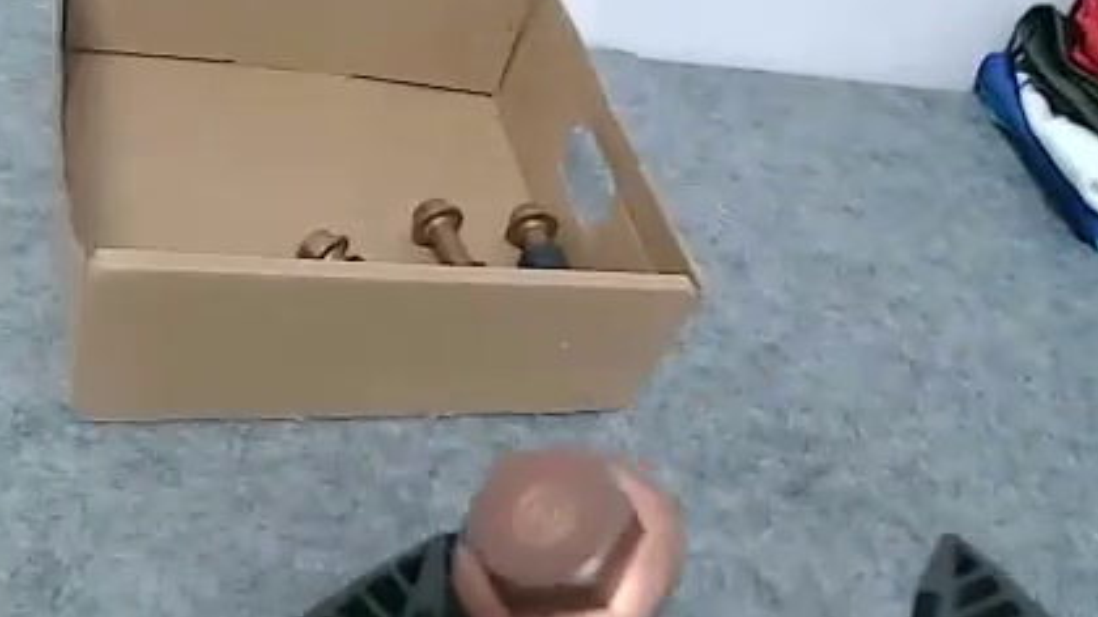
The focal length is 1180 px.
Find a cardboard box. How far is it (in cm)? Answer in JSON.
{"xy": [278, 79], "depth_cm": 48.4}
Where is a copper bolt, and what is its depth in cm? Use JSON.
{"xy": [568, 555], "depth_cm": 11.2}
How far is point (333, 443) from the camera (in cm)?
37.7
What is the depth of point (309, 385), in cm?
36.5
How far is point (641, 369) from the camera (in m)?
0.410
